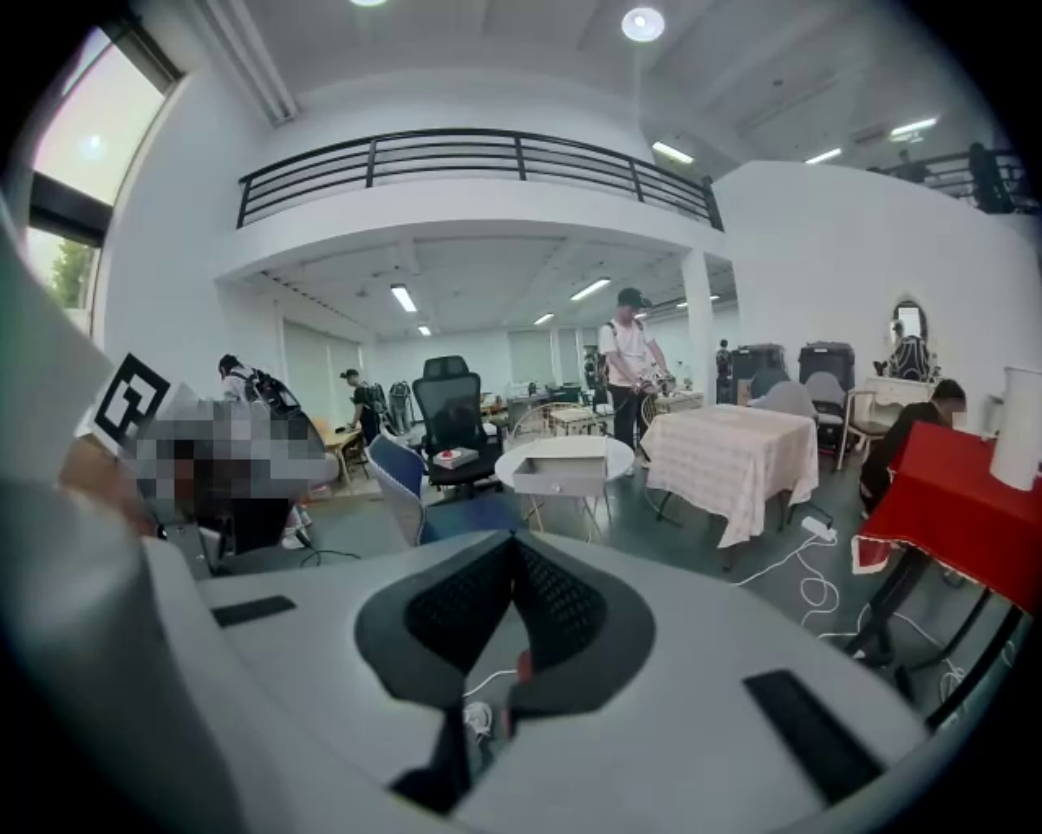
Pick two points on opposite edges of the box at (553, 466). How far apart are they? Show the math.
Real size ≈ 25.2 cm
Endpoints: (518, 466), (606, 466)
Size in pixels = 606 - 518 = 88 px
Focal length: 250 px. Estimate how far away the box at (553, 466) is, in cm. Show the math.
Depth = focal length * real size / size in pixels = 250 * 25.2 / 88 = 71.6 cm
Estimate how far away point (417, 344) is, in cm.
565.4
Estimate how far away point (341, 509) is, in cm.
204.1
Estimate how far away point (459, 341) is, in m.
5.831
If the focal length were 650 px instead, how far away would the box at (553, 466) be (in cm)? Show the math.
Depth = focal length * real size / size in pixels = 650 * 25.2 / 88 = 186.1 cm
